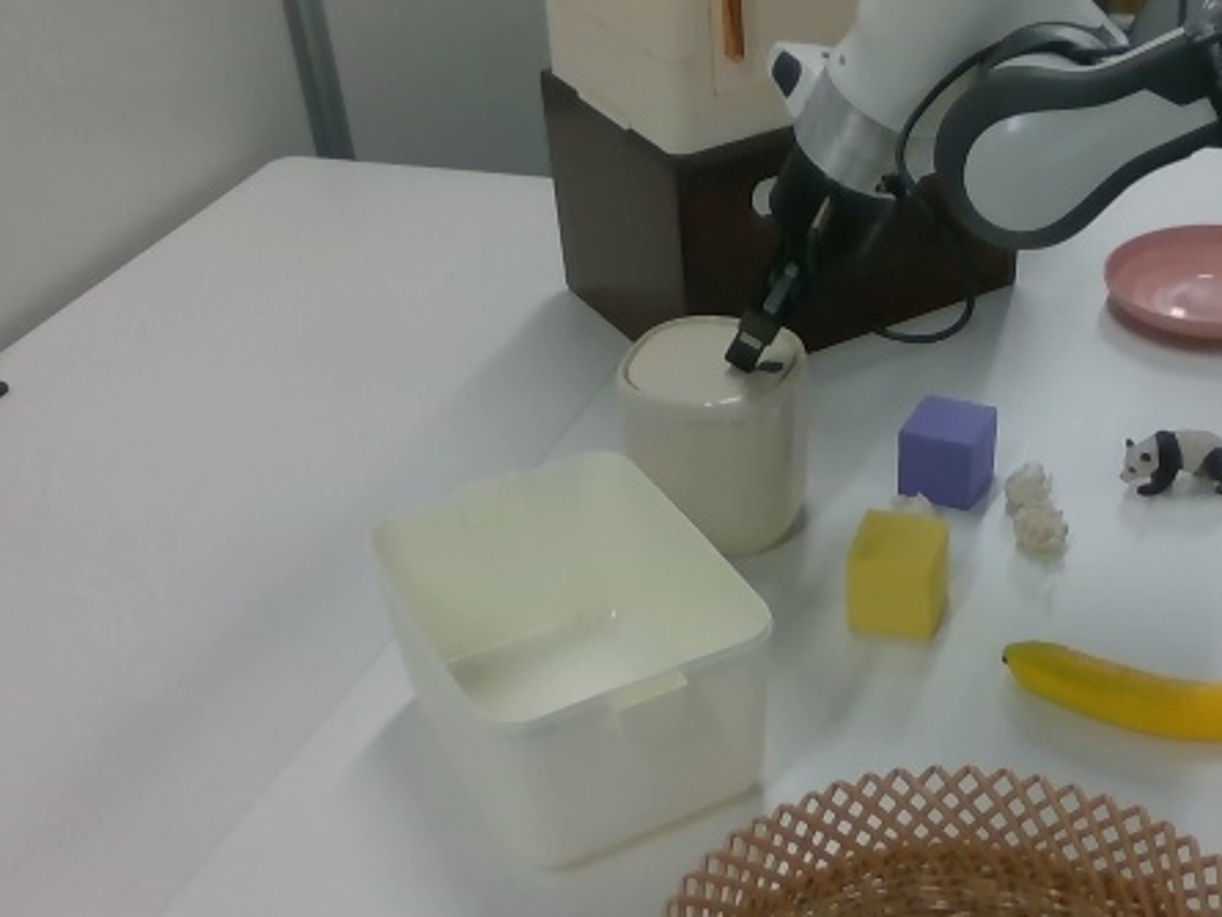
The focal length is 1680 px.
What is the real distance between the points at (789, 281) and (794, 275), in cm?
0.5
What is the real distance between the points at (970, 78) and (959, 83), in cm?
0.7
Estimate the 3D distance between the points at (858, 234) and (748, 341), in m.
0.13
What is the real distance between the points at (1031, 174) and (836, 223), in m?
0.18
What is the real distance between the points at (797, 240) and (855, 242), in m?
0.04
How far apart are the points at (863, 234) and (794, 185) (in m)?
0.06
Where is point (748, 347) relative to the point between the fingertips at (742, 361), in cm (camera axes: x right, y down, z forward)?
0.3, -0.6, -2.6
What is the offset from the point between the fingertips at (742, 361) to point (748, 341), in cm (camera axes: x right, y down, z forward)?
0.3, -1.0, -2.8
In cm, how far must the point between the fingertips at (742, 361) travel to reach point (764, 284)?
7.3
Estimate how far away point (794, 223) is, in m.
1.07
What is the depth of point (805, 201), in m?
1.06
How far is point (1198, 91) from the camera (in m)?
0.87
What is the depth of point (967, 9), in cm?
95.2
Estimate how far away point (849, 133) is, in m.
1.02
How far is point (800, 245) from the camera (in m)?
1.08
